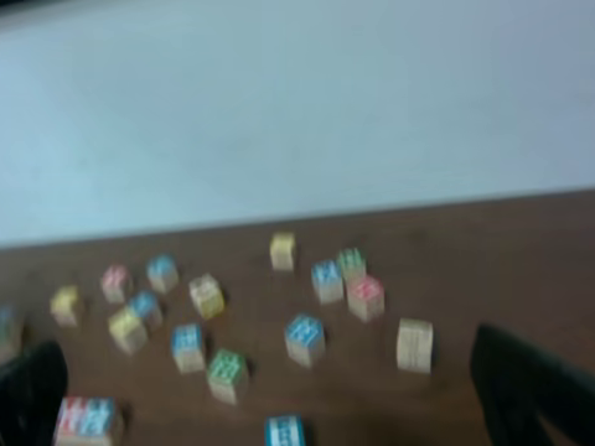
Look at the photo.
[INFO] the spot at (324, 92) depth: 21.8 in.
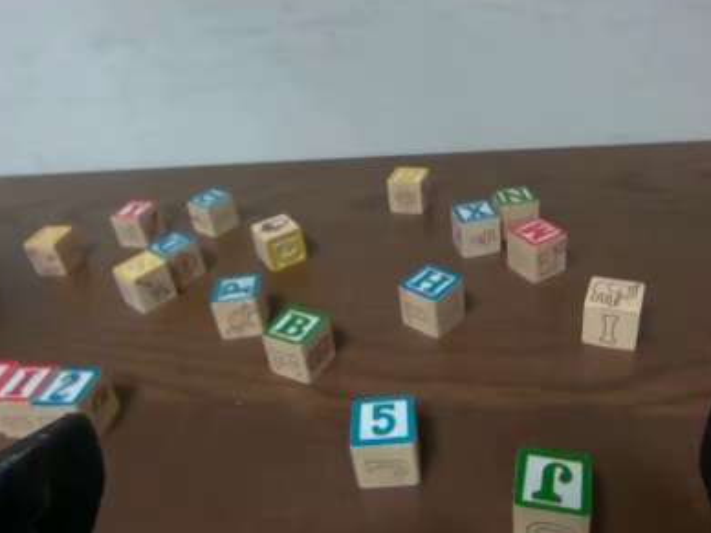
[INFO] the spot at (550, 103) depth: 21.9 in.
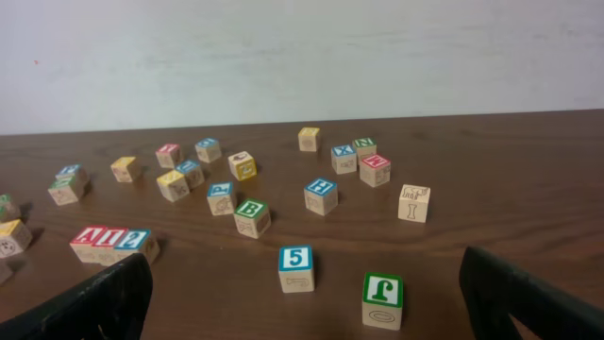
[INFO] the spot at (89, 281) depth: 2.8 in.
